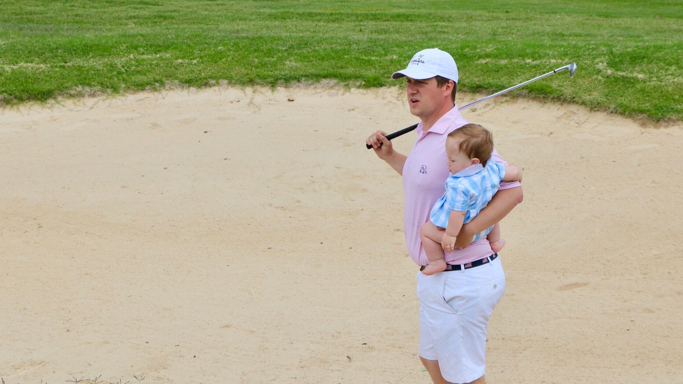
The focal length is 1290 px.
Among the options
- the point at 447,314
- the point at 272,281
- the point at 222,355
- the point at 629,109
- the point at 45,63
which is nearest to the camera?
the point at 447,314

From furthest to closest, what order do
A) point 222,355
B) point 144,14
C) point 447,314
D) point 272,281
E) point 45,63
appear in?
1. point 144,14
2. point 45,63
3. point 272,281
4. point 222,355
5. point 447,314

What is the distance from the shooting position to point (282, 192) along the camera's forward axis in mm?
15209

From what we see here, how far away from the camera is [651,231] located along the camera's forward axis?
43.9 feet

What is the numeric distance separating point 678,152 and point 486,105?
331 cm

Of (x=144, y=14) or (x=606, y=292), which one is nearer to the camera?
(x=606, y=292)

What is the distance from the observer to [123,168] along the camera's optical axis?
1599 cm

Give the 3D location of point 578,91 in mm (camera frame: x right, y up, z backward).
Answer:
(3218, 1364, -17457)

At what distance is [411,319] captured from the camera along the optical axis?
37.3ft

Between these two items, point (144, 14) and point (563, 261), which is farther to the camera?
point (144, 14)

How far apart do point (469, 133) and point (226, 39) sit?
1662cm

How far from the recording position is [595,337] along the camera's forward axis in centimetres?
1074

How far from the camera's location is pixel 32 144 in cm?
1676

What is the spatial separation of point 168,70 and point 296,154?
3.78m

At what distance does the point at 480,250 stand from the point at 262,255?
244 inches

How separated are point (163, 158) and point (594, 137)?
5.49 m

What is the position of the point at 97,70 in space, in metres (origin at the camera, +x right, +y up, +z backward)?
(-3.66, 1.82, -19.28)

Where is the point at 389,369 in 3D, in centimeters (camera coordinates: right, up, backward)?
(39, -142, -1029)

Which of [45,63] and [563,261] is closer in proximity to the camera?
[563,261]

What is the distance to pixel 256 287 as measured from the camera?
40.4 feet

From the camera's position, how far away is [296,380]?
10.1m

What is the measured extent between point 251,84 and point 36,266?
6.85m

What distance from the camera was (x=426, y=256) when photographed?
7307 mm
